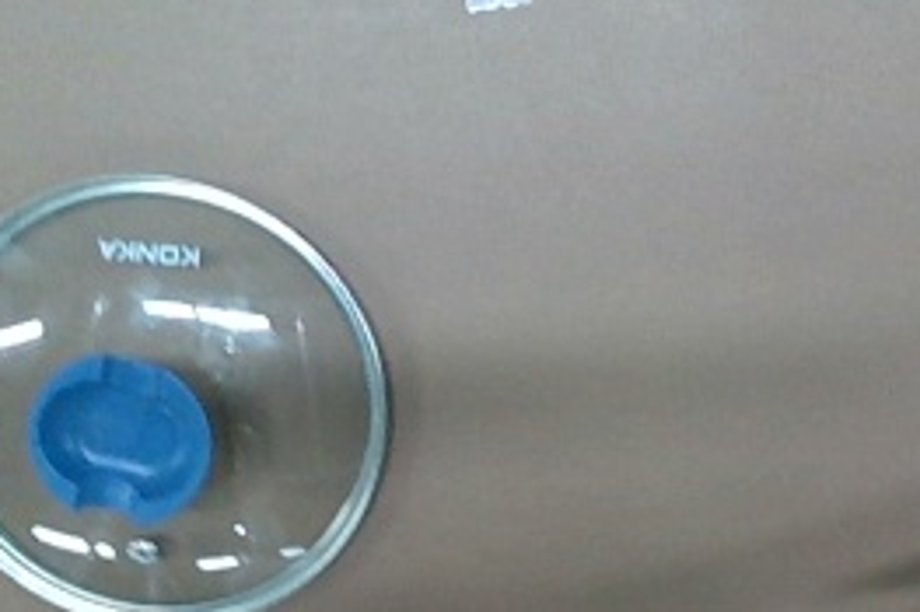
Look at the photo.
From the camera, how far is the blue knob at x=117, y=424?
Roughly 17.9in
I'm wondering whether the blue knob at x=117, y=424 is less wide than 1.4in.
Nope
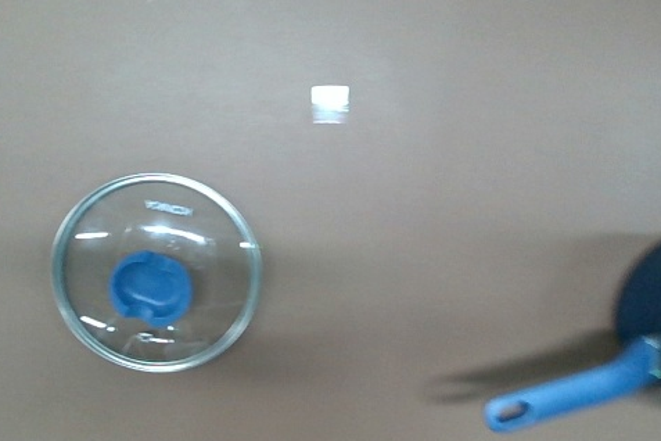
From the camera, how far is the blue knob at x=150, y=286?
Roughly 16.0in
